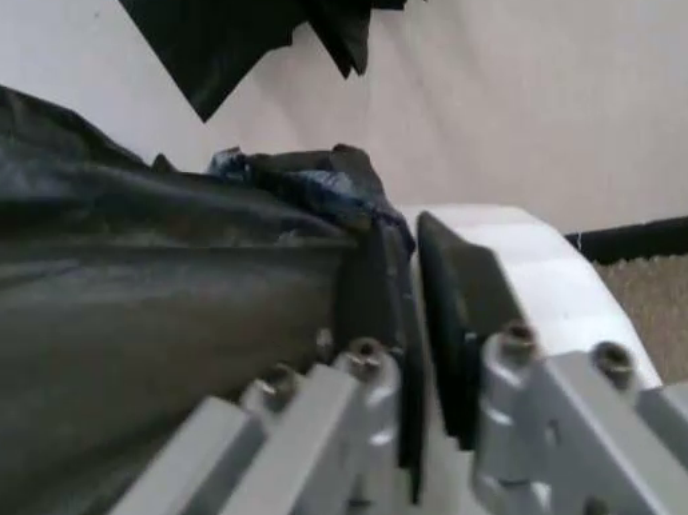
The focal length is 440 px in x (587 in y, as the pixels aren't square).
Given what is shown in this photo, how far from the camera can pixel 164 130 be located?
2.119 ft

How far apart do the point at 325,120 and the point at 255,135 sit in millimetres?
105

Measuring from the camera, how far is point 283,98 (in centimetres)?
56.0

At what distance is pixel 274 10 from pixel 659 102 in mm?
416

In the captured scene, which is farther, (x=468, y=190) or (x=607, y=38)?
(x=468, y=190)

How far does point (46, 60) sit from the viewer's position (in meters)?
0.606

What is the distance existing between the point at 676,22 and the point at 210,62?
0.454 m

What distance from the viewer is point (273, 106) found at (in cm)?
57.3

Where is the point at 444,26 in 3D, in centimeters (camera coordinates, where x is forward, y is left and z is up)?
(45.0, -10.5, 18.4)

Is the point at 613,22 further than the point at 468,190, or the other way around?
the point at 468,190

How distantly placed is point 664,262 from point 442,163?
0.321 m

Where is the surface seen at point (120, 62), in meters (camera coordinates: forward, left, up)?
(0.577, 0.300, 0.197)

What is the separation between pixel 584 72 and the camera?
17.62 inches

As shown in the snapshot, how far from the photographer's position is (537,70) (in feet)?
1.502

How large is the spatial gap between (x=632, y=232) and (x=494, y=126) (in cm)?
23.5

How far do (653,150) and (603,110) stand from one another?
78mm

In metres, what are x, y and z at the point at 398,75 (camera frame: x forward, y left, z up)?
(0.501, -0.063, 0.160)

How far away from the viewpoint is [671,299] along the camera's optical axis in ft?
1.815

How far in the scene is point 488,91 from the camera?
48.7cm

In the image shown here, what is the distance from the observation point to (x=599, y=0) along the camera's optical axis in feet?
1.306
